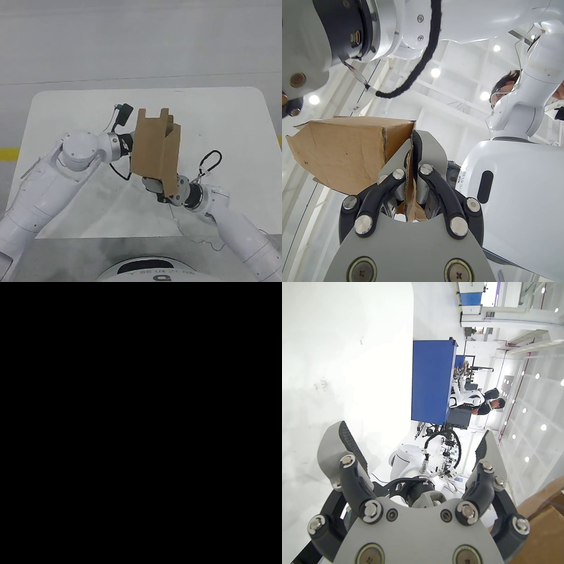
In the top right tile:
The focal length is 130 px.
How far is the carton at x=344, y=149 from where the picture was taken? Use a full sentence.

Along the camera's viewing axis, the carton at x=344, y=149 is 4.8 inches out.

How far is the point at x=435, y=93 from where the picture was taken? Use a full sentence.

Along the camera's viewing axis, the point at x=435, y=93 is 140.8 inches out.

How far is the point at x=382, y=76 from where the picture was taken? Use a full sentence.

Along the camera's viewing axis, the point at x=382, y=76 is 127.9 inches out.

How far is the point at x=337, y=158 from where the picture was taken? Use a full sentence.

Along the camera's viewing axis, the point at x=337, y=158 is 5.1 inches out.

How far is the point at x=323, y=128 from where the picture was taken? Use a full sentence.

Along the camera's viewing axis, the point at x=323, y=128 is 4.7 inches out.

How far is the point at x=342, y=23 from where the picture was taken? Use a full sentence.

Along the camera's viewing axis, the point at x=342, y=23 is 3.3 inches out.

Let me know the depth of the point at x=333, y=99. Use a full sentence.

From where the picture was taken, the point at x=333, y=99 is about 113.1 inches away.

